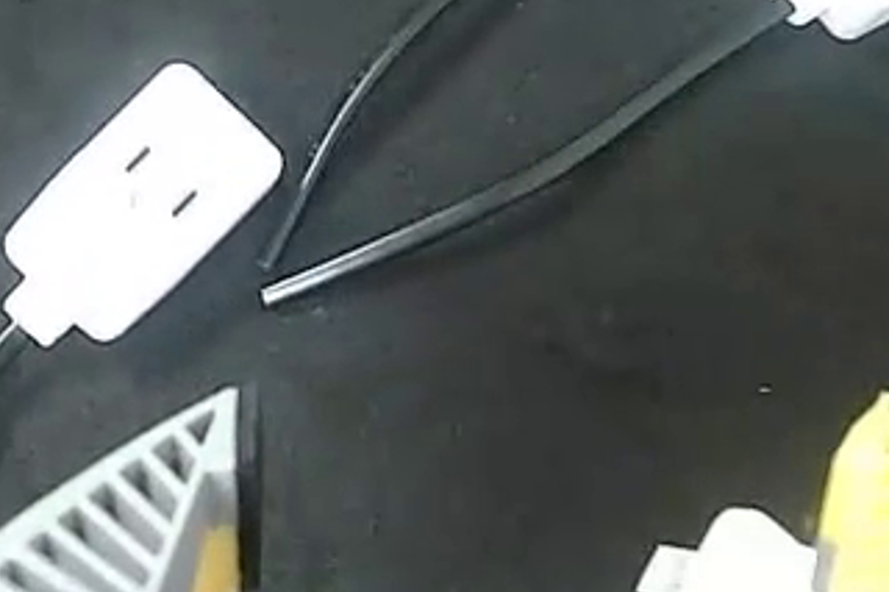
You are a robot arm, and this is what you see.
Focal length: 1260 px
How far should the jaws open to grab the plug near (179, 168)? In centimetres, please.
3.0
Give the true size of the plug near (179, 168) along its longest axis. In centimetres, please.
5.6
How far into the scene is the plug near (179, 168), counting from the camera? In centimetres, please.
23.3
